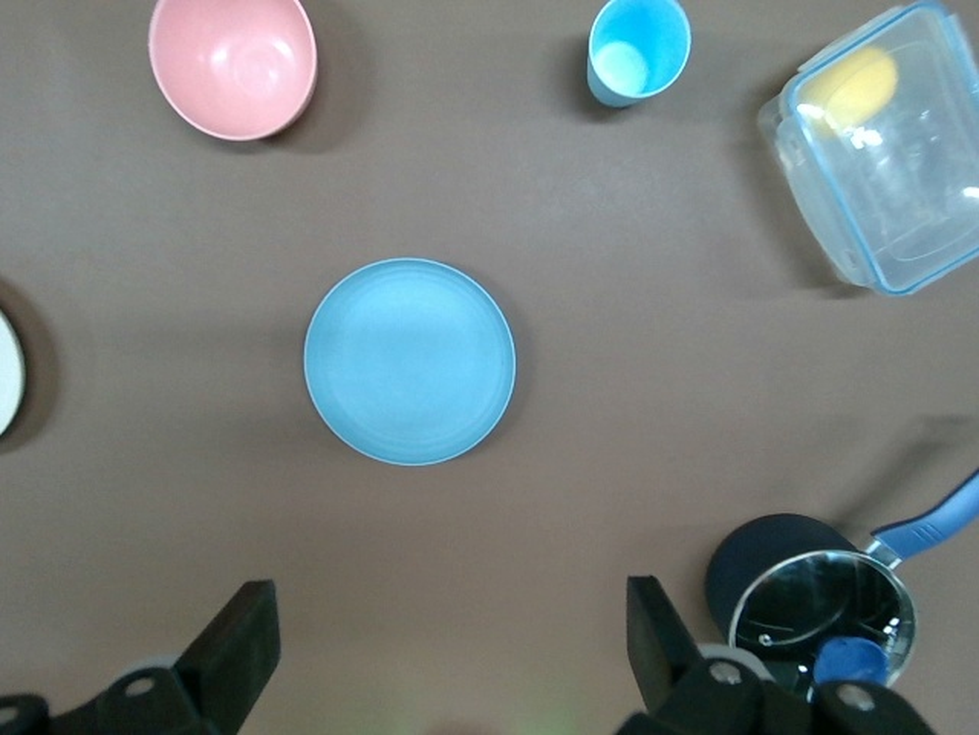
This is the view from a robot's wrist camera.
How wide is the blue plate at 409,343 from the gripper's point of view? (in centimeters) 20.0 cm.
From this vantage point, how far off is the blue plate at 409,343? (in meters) 0.570 m.
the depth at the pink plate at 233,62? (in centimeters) 51.8 cm.
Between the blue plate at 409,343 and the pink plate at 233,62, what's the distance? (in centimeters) 29.3 cm.
